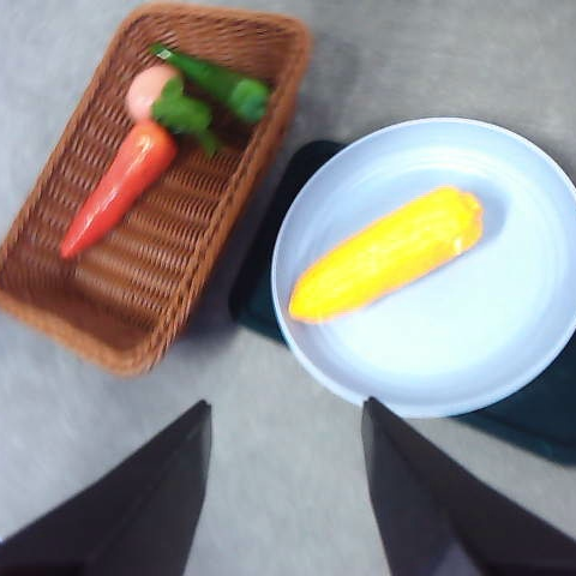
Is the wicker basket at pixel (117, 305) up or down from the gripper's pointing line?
down
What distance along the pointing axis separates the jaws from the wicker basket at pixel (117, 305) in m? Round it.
0.30 m
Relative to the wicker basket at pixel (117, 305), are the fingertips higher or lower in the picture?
lower
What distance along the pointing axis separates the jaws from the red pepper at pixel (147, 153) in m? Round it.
0.34 m
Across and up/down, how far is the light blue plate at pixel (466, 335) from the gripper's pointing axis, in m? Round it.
right: 0.11 m, then down: 0.08 m
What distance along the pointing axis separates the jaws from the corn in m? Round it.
0.21 m
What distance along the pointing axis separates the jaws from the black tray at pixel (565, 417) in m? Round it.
0.16 m
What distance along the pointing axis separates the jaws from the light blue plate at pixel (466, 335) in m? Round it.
0.20 m
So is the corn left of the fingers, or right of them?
right
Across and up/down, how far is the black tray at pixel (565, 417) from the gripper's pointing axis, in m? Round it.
right: 0.16 m, then down: 0.11 m
